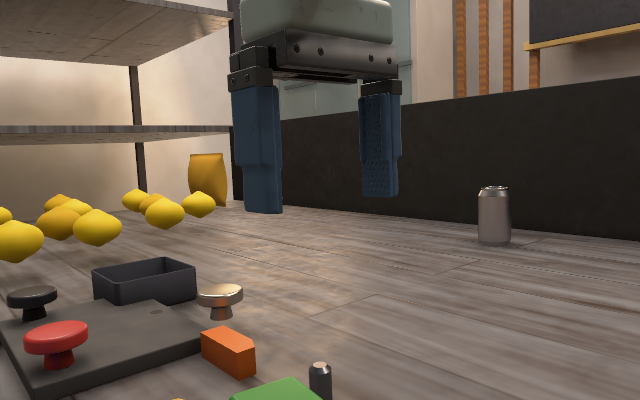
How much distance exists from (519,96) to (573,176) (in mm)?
229

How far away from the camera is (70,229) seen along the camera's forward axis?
1.088m

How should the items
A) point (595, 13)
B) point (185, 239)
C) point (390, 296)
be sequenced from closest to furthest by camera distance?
point (390, 296)
point (185, 239)
point (595, 13)

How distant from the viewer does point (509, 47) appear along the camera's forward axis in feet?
10.041

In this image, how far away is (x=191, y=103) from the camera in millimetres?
3900

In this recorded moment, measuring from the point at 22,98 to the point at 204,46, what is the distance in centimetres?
142.0

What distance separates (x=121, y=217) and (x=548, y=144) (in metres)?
1.426

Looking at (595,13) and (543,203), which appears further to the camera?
(595,13)

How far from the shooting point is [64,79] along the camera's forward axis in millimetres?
3288

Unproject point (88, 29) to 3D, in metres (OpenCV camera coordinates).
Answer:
(-1.137, -0.837, 2.349)

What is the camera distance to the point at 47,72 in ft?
10.562

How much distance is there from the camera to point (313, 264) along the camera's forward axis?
913 millimetres

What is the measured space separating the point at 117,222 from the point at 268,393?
2.607 feet

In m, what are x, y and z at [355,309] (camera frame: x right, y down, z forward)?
(0.048, 0.148, 0.649)

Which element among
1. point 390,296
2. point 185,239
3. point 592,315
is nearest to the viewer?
point 592,315

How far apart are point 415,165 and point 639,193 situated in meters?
0.576

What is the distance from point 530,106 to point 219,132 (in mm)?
1552

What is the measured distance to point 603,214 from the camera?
3.409 ft

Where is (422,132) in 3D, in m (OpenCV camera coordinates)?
(0.296, -0.195, 1.381)

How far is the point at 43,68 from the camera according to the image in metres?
3.203

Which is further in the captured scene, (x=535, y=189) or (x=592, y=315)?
(x=535, y=189)

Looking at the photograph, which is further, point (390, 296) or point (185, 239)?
point (185, 239)

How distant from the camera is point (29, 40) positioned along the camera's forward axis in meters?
2.515
